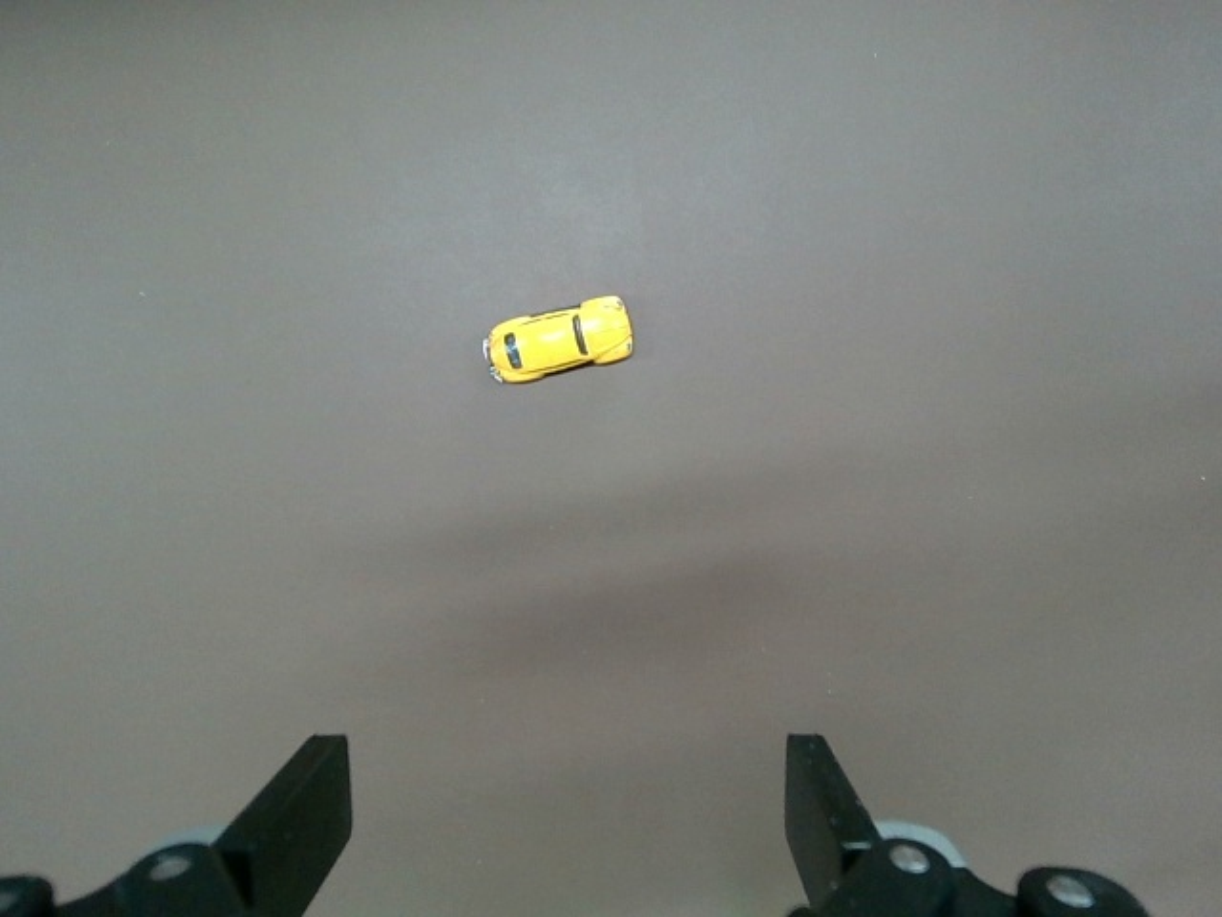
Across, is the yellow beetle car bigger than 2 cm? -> Yes.
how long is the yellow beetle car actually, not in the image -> That's around 11.2 cm.
